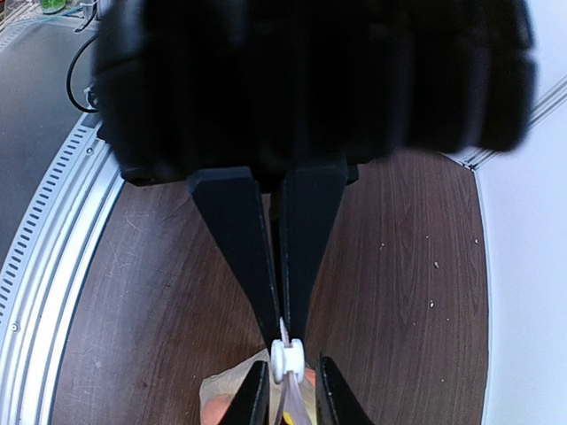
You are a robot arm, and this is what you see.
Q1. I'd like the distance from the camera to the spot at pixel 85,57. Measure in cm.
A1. Maybe 44.2 centimetres.

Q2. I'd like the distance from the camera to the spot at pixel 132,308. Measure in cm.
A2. Maybe 32.4 centimetres.

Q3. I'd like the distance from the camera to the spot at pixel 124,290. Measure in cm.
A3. Maybe 32.9 centimetres.

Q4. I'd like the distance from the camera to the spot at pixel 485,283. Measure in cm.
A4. Maybe 52.9 centimetres.

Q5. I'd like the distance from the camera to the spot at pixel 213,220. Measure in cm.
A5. Maybe 8.6 centimetres.

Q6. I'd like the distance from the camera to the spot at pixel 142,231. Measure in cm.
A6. Maybe 36.6 centimetres.

